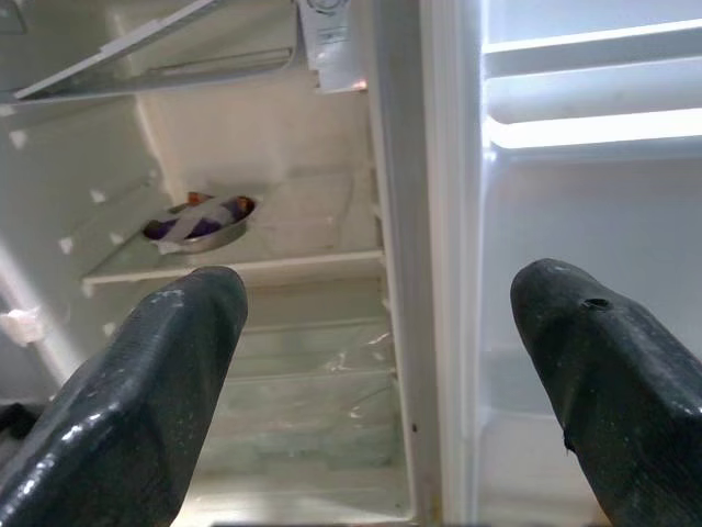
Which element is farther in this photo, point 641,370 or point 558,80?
point 558,80

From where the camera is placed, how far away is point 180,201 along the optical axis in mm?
751

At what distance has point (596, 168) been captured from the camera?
231 mm

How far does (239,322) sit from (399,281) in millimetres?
278

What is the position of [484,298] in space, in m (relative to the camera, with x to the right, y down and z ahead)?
(0.092, 0.025, 0.313)

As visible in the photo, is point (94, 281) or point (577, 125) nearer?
point (577, 125)

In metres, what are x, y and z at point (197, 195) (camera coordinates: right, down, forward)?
(-0.237, -0.102, 0.669)

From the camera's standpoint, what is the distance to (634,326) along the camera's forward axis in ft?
0.221

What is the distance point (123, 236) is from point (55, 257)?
0.414 feet

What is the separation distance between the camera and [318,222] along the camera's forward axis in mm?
515

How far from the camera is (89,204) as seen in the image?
0.573 metres

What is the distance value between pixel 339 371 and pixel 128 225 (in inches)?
14.67

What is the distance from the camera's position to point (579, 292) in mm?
80

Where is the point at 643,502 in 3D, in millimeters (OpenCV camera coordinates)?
(43, 35, 65)

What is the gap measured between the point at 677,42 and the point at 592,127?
4.4cm

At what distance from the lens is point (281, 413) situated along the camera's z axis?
0.654 m

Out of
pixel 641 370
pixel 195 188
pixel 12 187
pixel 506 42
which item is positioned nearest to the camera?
pixel 641 370

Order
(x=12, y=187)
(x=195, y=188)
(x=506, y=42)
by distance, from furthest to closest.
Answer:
(x=195, y=188) → (x=12, y=187) → (x=506, y=42)

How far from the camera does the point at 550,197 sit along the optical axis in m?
0.255

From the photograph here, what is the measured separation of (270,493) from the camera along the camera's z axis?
2.213 ft

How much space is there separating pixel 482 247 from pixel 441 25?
11.2cm

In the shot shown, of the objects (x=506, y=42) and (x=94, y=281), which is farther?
(x=94, y=281)

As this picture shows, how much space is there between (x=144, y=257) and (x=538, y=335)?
576mm
